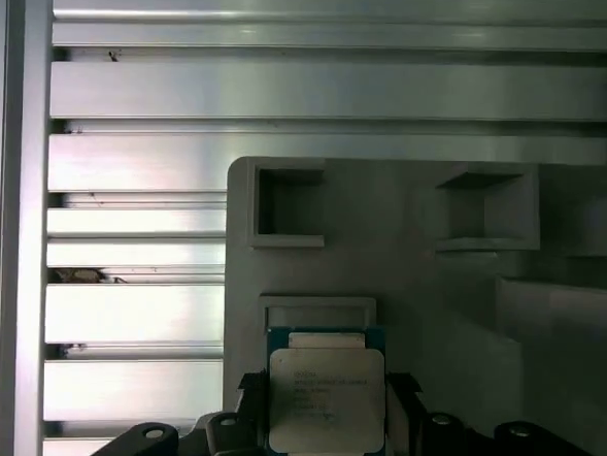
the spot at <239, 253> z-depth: 20.9 centimeters
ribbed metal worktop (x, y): <138, 93>
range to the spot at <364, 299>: 19.7 centimeters
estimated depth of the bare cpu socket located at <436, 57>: no bare cpu socket in this image
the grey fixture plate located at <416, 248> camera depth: 21.1 centimeters
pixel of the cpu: <327, 377>
